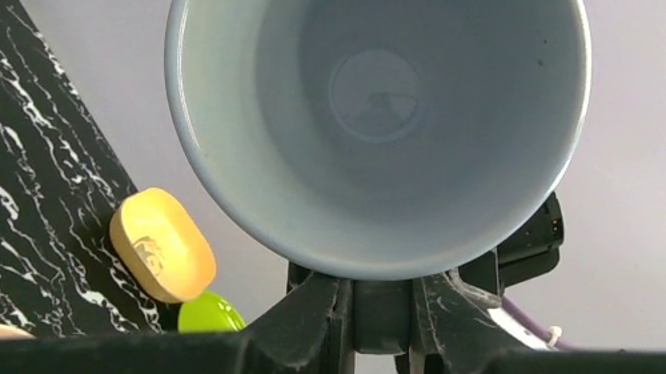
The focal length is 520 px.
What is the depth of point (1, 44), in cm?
59.1
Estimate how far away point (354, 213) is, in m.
0.125
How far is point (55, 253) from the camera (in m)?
0.505
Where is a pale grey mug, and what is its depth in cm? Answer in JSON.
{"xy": [377, 39], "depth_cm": 13.7}
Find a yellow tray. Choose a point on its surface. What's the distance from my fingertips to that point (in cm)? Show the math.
Where the fingertips would meet: pixel (385, 258), depth ≈ 14.9 cm
Yellow tray: pixel (155, 236), depth ≈ 65.8 cm
Ahead = object depth - fingertip depth = 65.8 - 14.9 = 50.9 cm
Right of the fingertips ≈ -30.0 cm
Down from the fingertips ≈ 3.8 cm
Distance = √(ahead² + right² + down²) = √(50.9² + (-30.0)² + 3.8²) = 59.2 cm
